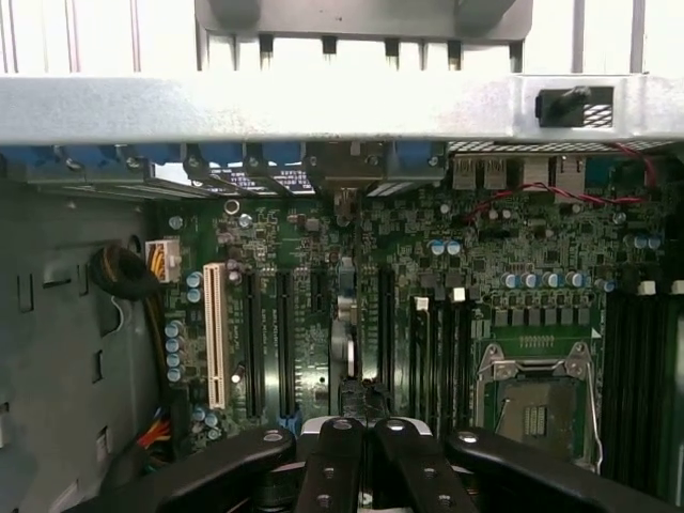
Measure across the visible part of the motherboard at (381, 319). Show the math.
Real size: about 27.1 cm
Opposite edges: (166, 326), (605, 312)
Apparent size = sqrt((605 - 166)^2 + (326 - 312)^2) = 439 px
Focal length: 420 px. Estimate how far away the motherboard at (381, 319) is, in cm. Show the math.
Distance = focal length * real size / apparent size = 420 * 27.1 / 439 = 25.9 cm
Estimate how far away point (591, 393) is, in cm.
26.3
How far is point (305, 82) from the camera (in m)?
0.101
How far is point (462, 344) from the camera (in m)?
0.259
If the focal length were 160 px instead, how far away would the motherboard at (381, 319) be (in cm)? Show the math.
Distance = focal length * real size / apparent size = 160 * 27.1 / 439 = 9.9 cm
